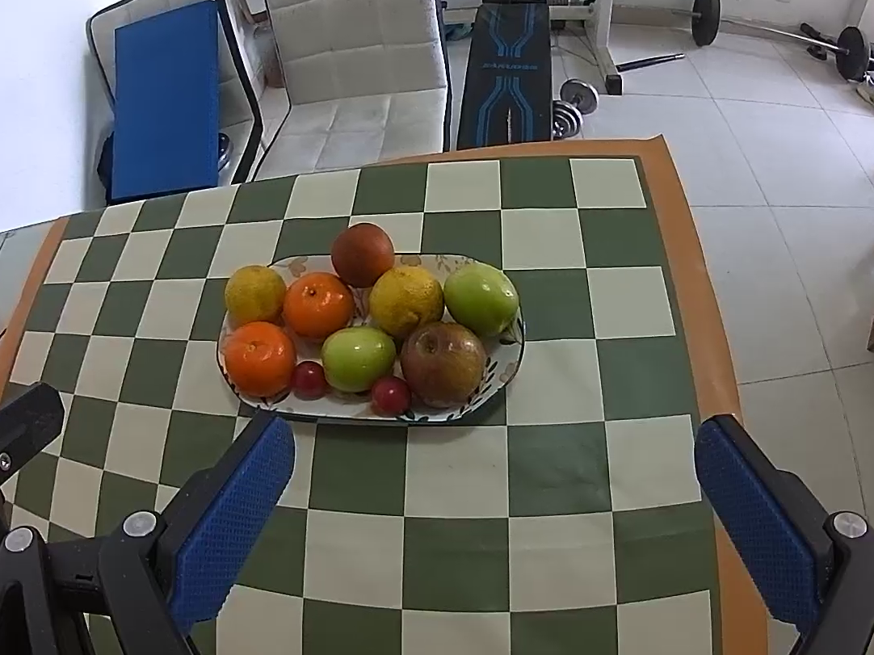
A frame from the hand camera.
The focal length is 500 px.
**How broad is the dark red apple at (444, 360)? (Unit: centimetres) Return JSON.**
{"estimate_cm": 6.2}

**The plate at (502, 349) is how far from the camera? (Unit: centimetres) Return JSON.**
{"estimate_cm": 39.8}

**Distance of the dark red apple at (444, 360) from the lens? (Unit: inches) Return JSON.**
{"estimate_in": 13.7}

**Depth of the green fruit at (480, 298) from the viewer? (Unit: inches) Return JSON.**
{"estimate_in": 14.9}

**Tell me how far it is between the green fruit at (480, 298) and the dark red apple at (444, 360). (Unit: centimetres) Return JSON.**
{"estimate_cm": 5.8}

